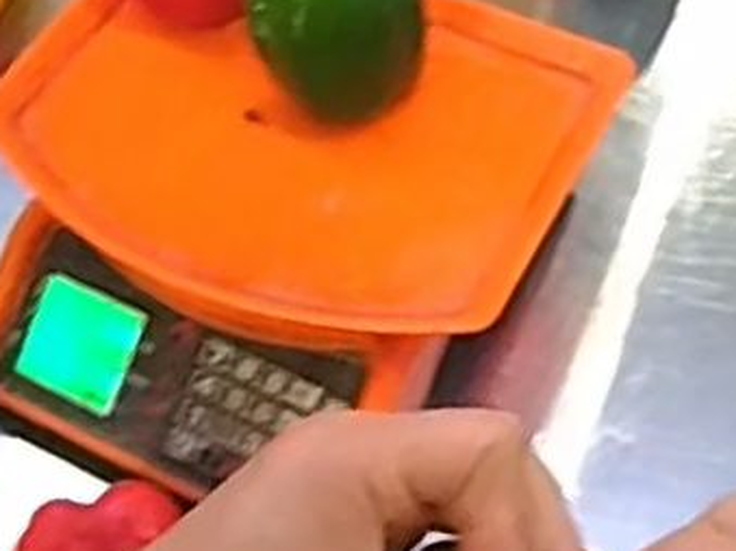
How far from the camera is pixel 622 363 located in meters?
0.74

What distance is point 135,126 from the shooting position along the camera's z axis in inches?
27.21

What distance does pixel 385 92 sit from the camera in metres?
0.67

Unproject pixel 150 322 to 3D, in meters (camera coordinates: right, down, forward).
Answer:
(-0.109, 0.023, 0.685)

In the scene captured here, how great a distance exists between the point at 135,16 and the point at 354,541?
0.48m

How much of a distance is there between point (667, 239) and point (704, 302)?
45 millimetres

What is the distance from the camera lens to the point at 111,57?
704 millimetres

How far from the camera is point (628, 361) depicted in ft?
2.44

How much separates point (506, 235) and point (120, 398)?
214mm

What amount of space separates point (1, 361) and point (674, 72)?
44.3 centimetres

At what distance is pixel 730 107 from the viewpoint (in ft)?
2.73

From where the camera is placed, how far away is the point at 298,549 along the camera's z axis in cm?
32.2

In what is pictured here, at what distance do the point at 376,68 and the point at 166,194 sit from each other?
12.5 centimetres

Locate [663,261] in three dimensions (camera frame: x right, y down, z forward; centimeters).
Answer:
(16.8, -0.8, 77.3)

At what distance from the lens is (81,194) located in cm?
68.0

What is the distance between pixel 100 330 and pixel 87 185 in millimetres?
74

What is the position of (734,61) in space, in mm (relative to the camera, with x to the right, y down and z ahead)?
(232, -135, 853)

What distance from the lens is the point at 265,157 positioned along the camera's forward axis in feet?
2.28
